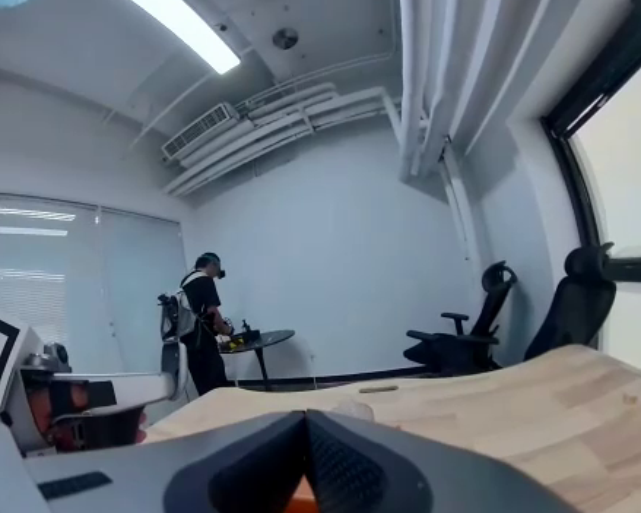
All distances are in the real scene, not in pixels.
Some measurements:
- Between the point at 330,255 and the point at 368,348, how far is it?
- Estimated: 1.0 m.
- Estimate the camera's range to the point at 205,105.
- Estimated at 2.1 m.
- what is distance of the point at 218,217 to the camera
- The depth is 2.7 m.
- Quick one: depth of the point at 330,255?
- The depth is 2.3 m.
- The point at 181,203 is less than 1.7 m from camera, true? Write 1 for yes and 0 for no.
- 0
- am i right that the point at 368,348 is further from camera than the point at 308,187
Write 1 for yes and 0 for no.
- 0
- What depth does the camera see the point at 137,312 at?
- Roughly 1.8 m.
